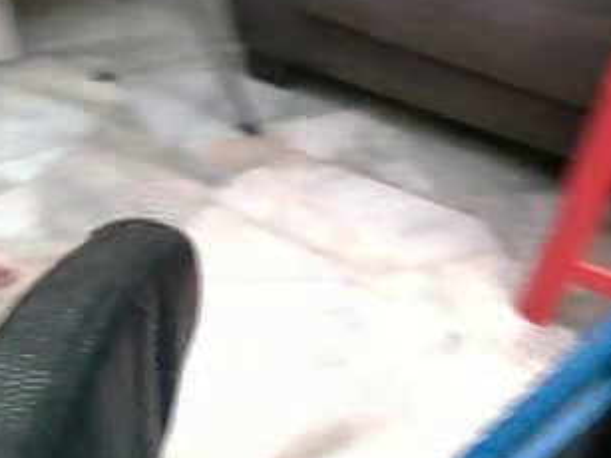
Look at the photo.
From the viewpoint of this photo, the surface at 62,317 is 0.07 meters away.
From the viewpoint of this photo, the surface at 160,253 is 0.09 meters away.
From the viewpoint of this photo, the surface at 68,383 is 0.07 meters away.
From the viewpoint of this photo, the surface at 140,249 is 0.09 meters away.
From the viewpoint of this photo, the surface at 474,295 is 1.24 meters away.
From the viewpoint of this photo, the surface at 482,331 is 1.18 meters away.
The direct distance between the surface at 474,295 and the surface at 397,323 works out to 0.15 meters.
The camera is separated from the surface at 397,323 by 1.18 meters.
